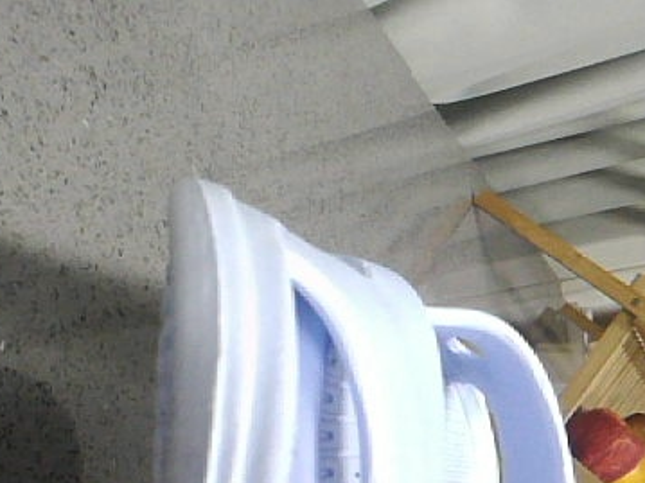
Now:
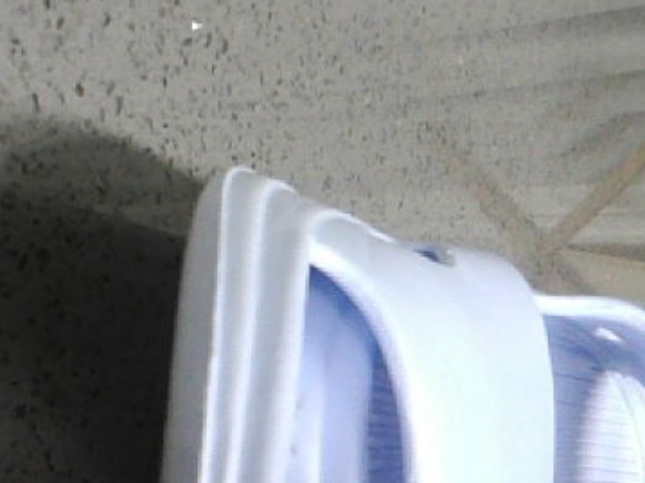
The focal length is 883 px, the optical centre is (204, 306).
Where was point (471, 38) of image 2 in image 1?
[204, 150]
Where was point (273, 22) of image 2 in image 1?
out of view
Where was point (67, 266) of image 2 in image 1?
out of view
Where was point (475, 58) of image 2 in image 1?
[211, 166]
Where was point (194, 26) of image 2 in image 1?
out of view
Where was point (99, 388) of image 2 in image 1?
out of view
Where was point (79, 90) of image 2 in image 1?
out of view
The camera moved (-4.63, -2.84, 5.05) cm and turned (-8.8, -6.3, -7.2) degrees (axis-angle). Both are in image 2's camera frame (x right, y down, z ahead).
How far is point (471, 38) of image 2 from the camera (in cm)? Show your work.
In image 1: (204, 150)
Lens distortion: small
Corrected for the turn = (204, 150) rotated by (8.8, 6.3, 7.2) degrees = (333, 11)
Disparity in x = 333 − 471 = -138 px
Pixels from centre = 333 − 204 = 129 px
Depth = (focal length × move right − pixels from centre × move ahead) ÷ disparity = (883 × (-4.63) − 129 × 5.05) ÷ (-138) = (-4088.29 − 651.45) ÷ (-138) = -4739.74 ÷ (-138) = 34.3 cm
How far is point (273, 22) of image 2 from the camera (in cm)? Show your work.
In image 1: out of view, so can't triangulate
Depth ≈ 23.2 cm
